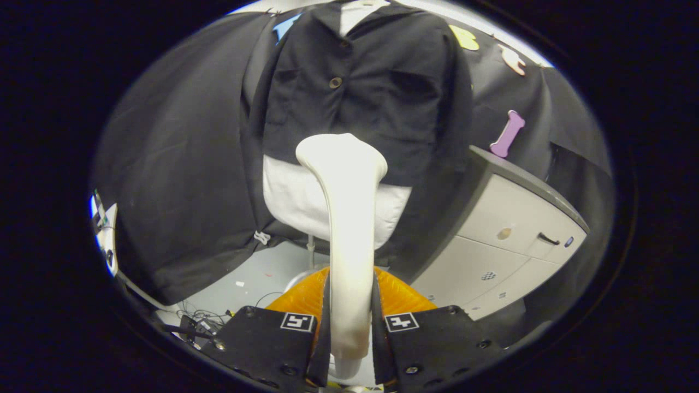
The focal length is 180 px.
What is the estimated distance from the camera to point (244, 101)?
2.193 ft

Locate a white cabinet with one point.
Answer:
(508, 240)

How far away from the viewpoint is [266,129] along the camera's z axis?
32.6 cm

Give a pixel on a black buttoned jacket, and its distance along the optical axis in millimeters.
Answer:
(366,87), 254 millimeters

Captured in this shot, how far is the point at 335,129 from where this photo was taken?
302mm

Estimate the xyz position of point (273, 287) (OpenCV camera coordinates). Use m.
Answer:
(-0.575, 0.723, 1.002)

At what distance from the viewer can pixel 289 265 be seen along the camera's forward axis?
1.201 m

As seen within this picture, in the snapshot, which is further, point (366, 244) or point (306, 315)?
point (366, 244)

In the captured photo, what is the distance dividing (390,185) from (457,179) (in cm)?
15.4

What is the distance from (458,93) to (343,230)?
36.5 centimetres

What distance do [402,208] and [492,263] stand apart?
0.299m

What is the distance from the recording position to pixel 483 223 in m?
0.265

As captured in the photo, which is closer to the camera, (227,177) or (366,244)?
(366,244)

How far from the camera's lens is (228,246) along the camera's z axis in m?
1.065

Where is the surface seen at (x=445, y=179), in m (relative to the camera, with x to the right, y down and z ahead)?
(0.197, -0.047, 0.342)

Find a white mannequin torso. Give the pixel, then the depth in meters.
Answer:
[297, 204], 0.370 meters

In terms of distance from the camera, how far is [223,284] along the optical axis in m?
0.863

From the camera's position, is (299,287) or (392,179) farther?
(392,179)

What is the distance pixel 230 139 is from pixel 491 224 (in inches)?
45.43

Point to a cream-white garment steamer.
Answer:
[349,218]

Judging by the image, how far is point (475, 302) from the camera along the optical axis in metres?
0.404
